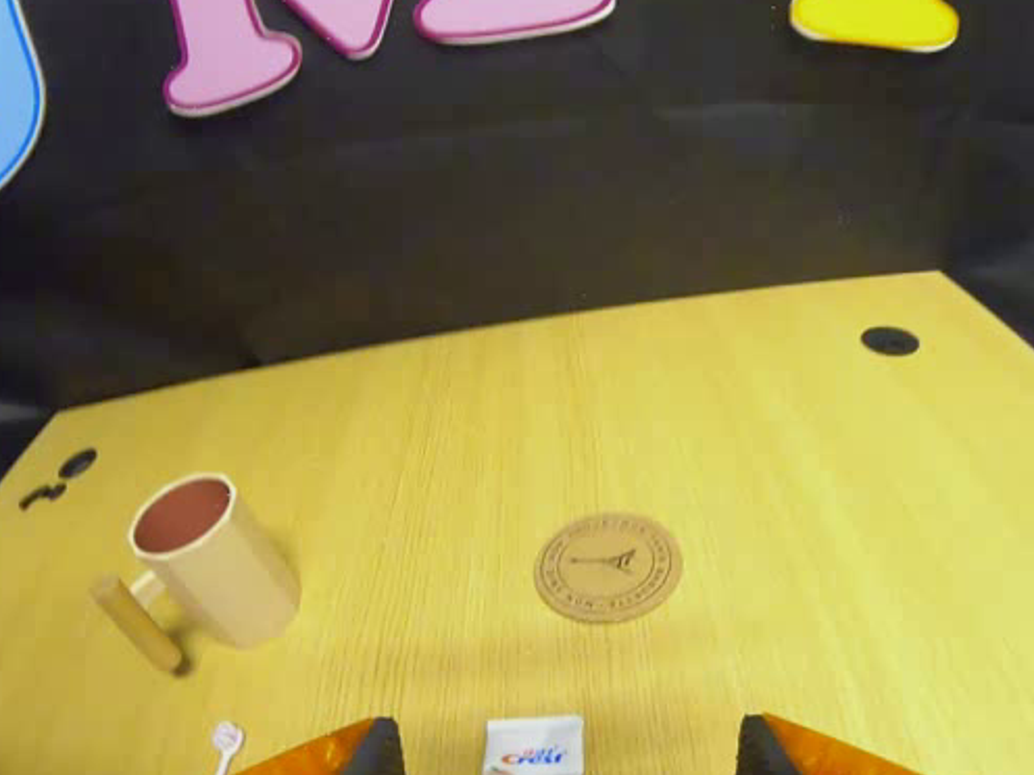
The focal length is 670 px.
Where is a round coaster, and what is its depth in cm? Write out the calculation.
Location: (605, 563)
Opposite edges: (536, 567), (680, 567)
Span in the image = 680 - 536 = 144 px
Physical span: about 9.3 cm
Depth = focal length * physical span / span in the image = 670 * 9.3 / 144 = 43.3 cm
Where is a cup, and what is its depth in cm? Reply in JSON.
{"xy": [215, 569], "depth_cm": 36.5}
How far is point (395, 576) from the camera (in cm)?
44.1
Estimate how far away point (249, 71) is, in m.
0.416
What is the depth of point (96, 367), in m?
0.650
